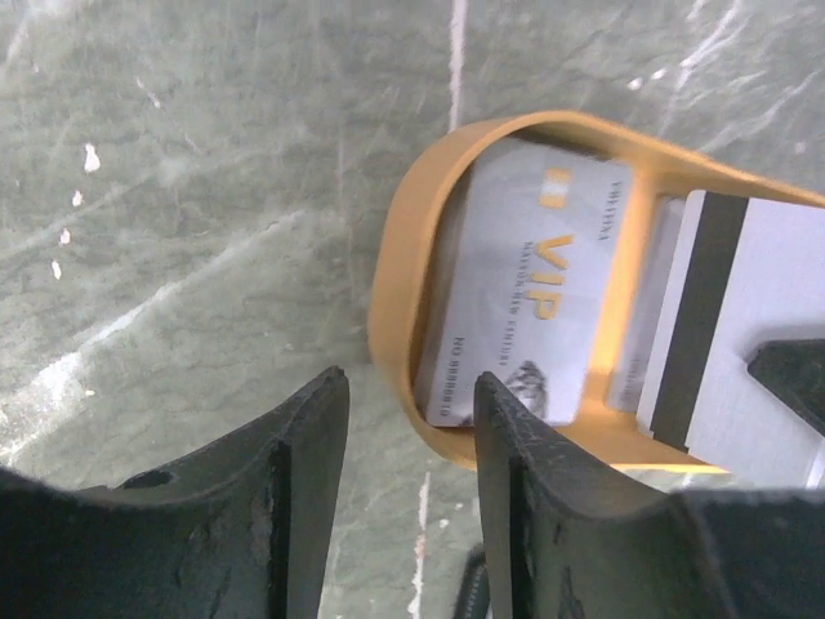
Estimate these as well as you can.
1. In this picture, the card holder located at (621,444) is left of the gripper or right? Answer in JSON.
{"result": "right"}
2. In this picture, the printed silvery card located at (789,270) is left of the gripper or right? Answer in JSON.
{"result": "right"}
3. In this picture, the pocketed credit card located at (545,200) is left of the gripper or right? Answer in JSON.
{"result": "right"}
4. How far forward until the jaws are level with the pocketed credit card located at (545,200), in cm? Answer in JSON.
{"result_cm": 4.7}
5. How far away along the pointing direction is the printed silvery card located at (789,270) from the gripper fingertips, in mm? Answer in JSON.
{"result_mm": 32}
